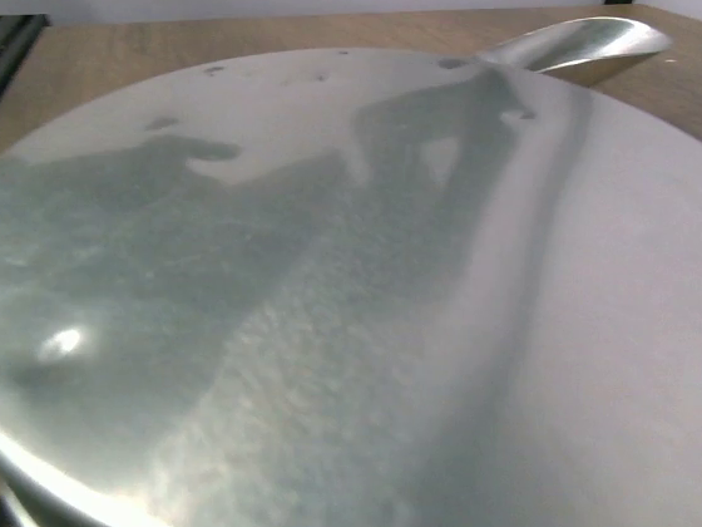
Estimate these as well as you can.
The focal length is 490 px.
1. What's the range from the camera to point <394, 20>?
A. 84.9 centimetres
B. 51.8 centimetres
B
2. What's the distance from my viewpoint to point <609, 23>?
A. 6.8 centimetres
B. 3.5 centimetres
C. 13.5 centimetres
D. 26.8 centimetres
D
3. Determine whether point <295, 47> is located at a distance greater than 20 centimetres from the camera.
A. Yes
B. No
A
4. What's the depth to point <186, 33>?
A. 22.7 centimetres
B. 45.7 centimetres
C. 11.2 centimetres
B
5. point <119, 79> vs point <65, 8>, which is further away
A. point <119, 79>
B. point <65, 8>
B
6. How far is point <672, 123> from where the picture was taken?
A. 15.5 centimetres
B. 32.2 centimetres
C. 66.8 centimetres
D. 7.5 centimetres
B
